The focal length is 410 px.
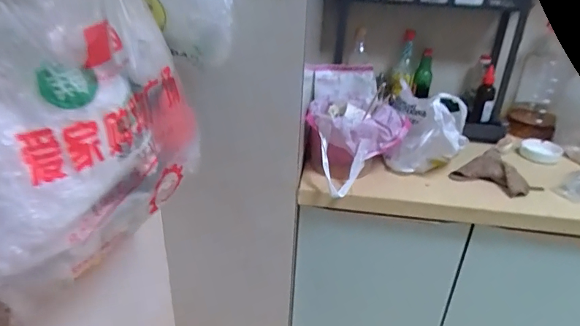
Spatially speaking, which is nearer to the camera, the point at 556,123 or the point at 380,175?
the point at 380,175

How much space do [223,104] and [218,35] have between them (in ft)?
0.500

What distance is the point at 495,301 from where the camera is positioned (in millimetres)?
1060

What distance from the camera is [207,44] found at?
0.649 m

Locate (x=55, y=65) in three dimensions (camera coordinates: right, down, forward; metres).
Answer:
(-0.221, -0.092, 0.387)

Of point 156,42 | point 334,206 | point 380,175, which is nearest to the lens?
point 156,42

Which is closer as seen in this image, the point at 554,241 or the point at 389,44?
the point at 554,241

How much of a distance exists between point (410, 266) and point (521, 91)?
0.687 metres

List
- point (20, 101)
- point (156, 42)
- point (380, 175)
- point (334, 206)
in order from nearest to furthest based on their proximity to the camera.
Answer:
point (20, 101), point (156, 42), point (334, 206), point (380, 175)

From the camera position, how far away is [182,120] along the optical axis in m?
0.581

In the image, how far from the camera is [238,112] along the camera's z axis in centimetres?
79.1

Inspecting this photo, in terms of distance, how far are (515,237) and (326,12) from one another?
81.9 cm

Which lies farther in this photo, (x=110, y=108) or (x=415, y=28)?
(x=415, y=28)

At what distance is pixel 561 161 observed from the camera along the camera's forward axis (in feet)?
3.580

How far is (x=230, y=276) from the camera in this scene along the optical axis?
3.823 ft

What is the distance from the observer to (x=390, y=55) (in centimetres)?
125.7

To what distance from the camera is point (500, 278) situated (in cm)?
102.6

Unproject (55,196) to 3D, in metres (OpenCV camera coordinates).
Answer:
(-0.234, 0.034, 0.409)

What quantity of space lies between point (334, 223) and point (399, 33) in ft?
2.047

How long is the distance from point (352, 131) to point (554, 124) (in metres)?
0.696

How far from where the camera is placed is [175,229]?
1.032m

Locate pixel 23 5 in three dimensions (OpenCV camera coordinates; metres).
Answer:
(-0.236, -0.139, 0.363)

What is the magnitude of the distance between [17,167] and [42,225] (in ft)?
0.215
